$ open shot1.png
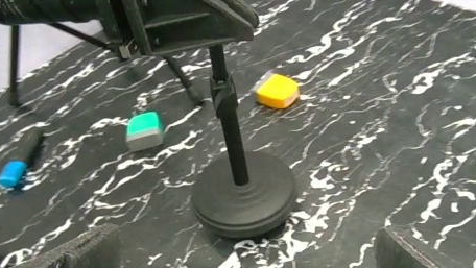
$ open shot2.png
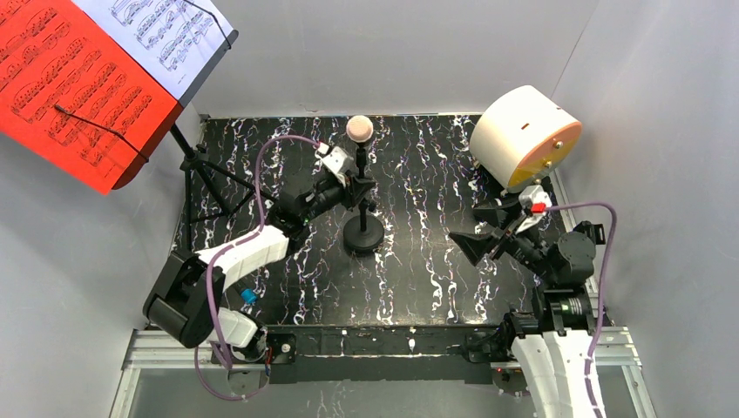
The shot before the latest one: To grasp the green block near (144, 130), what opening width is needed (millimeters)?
48

